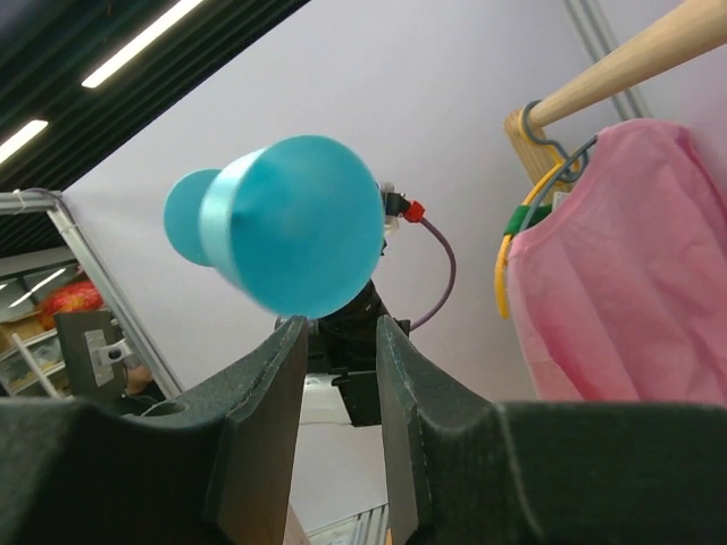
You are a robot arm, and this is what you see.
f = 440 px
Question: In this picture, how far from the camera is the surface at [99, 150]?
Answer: 322.1 cm

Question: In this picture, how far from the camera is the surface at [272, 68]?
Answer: 78.9 cm

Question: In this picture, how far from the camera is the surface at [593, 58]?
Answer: 69.8 cm

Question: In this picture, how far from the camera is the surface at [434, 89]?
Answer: 75.2 cm

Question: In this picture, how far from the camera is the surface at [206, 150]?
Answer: 84.3 cm

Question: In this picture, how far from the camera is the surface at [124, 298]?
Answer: 94.4 cm

